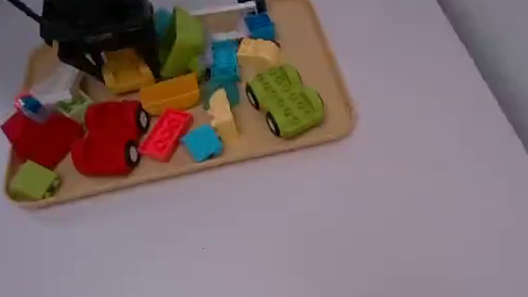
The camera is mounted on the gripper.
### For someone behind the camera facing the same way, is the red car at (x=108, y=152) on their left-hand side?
Yes.

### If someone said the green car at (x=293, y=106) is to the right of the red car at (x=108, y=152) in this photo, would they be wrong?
No.

